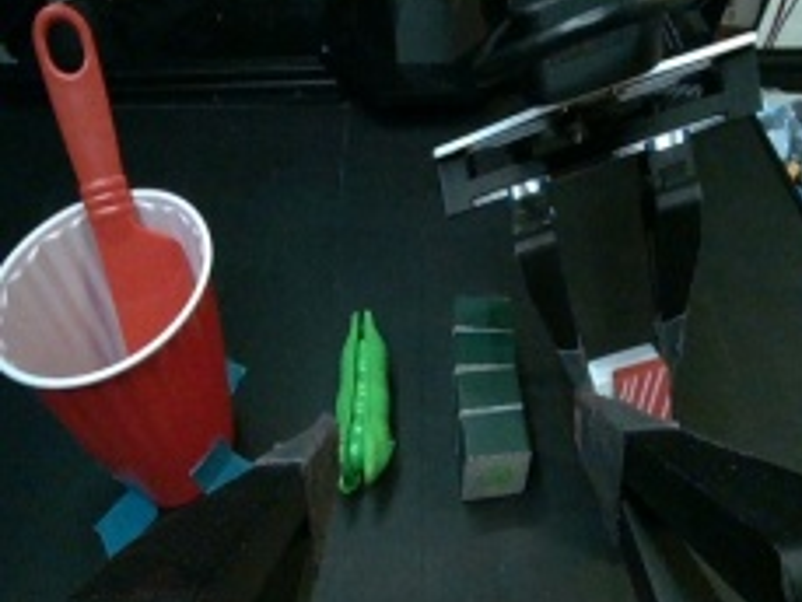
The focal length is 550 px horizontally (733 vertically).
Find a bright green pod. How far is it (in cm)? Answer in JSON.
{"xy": [365, 407], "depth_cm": 32.1}
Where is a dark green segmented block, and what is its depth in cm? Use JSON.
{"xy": [488, 407], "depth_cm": 31.2}
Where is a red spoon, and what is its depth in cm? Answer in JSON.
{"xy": [82, 120], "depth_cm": 26.5}
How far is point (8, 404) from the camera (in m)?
0.354
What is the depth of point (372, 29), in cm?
51.5
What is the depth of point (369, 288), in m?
0.402
